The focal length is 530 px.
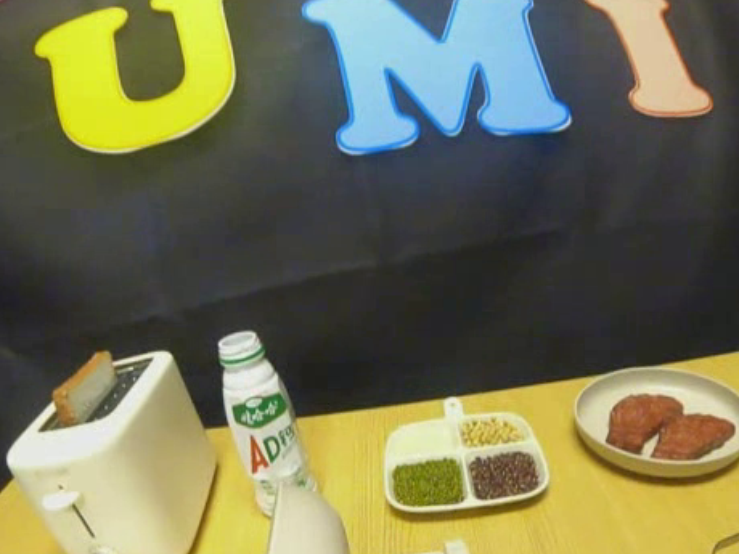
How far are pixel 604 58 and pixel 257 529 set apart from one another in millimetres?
910

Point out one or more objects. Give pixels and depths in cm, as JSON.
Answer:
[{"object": "white bottle", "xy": [259, 421], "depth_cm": 39.8}, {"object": "wooden table", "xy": [635, 537], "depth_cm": 33.0}, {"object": "white toaster", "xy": [116, 480], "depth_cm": 32.7}]

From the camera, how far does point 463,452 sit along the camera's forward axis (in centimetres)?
47.8

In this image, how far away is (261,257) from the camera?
0.744 m

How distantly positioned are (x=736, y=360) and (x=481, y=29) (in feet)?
2.189

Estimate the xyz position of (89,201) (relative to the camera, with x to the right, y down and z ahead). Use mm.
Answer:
(-412, -152, 712)

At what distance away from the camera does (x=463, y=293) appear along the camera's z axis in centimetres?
76.9

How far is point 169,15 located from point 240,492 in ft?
2.590

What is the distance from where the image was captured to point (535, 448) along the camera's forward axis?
459 mm

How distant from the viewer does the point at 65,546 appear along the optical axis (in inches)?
12.79

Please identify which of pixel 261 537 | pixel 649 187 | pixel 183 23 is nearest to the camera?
pixel 261 537

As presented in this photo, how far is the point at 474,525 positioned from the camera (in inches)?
15.23

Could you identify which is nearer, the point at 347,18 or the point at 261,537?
the point at 261,537

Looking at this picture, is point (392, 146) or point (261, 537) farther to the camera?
point (392, 146)

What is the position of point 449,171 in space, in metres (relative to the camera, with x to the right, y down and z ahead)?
(0.114, -0.180, 0.750)

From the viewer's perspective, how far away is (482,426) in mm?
522

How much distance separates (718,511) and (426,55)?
747 millimetres

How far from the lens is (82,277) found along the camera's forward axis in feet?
2.365
